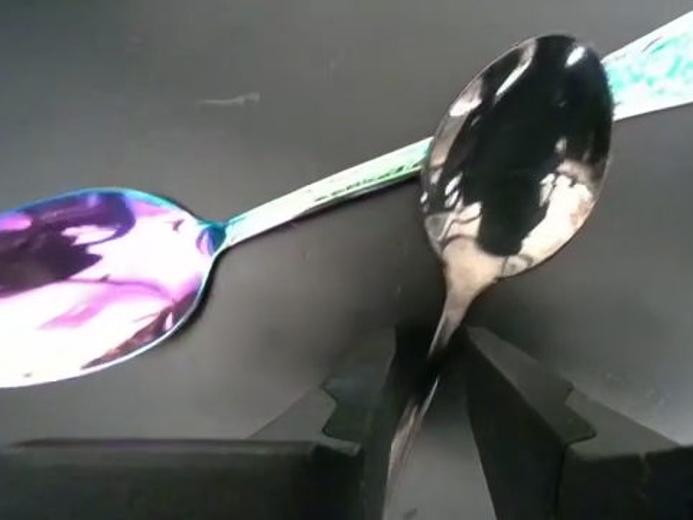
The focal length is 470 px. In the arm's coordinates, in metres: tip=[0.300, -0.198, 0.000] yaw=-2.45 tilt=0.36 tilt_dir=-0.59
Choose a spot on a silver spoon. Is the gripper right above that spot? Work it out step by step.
Silver spoon: at (513, 172)
Going straight down, the gripper lands at: (427, 342)
Offset right in the image: about 0.018 m
Offset up in the image: about 0.038 m
Image right, in the arm's axes = (cos(yaw), sin(yaw)) = (cos(-2.45), sin(-2.45)) = (-0.770, -0.638)
Image up, in the arm's axes = (-sin(yaw), cos(yaw)) = (0.638, -0.770)
Move = offset right * image right + offset up * image up = 0.018 * (-0.770, -0.638) + 0.038 * (0.638, -0.770) = (0.010, -0.041) m
Target = tip + move = (0.300, -0.198) + (0.010, -0.041) = (0.310, -0.239) m
Length of the move = sqrt(0.010^2 + (-0.041)^2) = 0.042 m
Lined up (within 0.02 m)? 0.042 >= 0.02, so no
